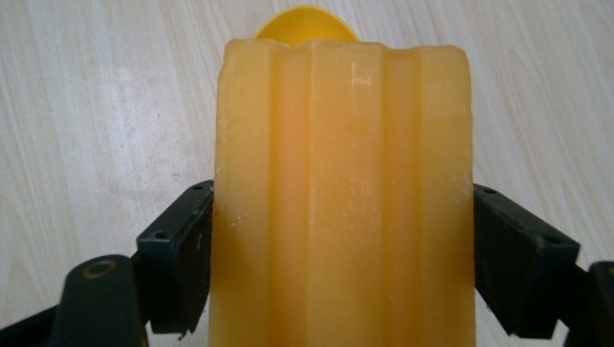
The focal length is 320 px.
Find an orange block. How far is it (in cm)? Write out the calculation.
Position in the image: (341, 195)
Opposite edges: (215, 192), (472, 192)
Span in pixels = 472 − 215 = 257 px
Real span ≈ 6.8 cm
Depth = focal length × real span / span in pixels = 320 × 6.8 / 257 = 8.5 cm
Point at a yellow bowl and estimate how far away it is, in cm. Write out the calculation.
Position in the image: (304, 23)
Opposite edges: (262, 27), (343, 23)
Span in pixels = √((343 − 262)² + (27 − 23)²) = 81 px
Real span ≈ 3.9 cm
Depth = focal length × real span / span in pixels = 320 × 3.9 / 81 = 15.4 cm
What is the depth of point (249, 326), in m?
0.079
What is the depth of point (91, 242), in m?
0.191
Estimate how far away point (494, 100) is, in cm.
21.7
